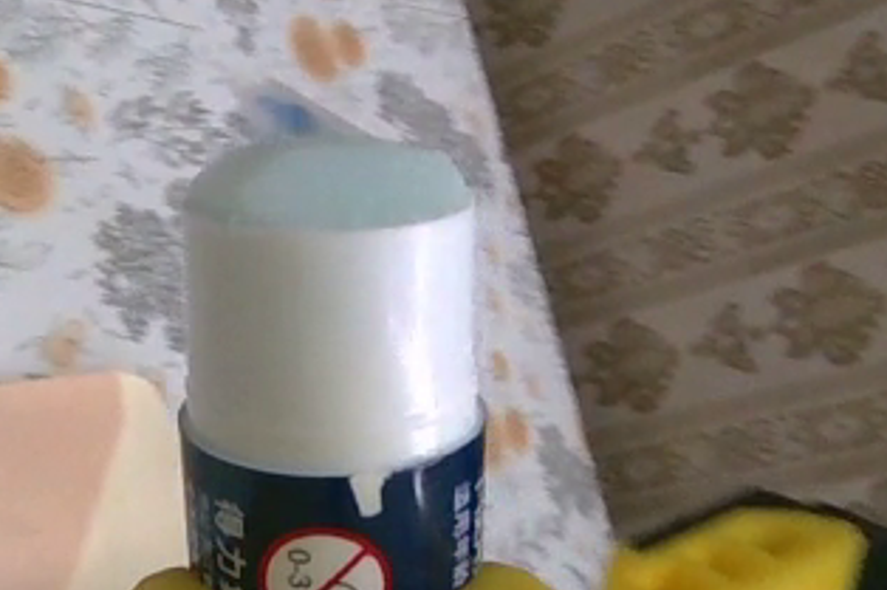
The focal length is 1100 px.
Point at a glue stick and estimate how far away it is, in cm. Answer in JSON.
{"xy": [331, 416], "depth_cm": 7.8}
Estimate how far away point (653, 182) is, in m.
0.778
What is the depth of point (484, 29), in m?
0.864
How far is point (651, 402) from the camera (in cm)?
77.0
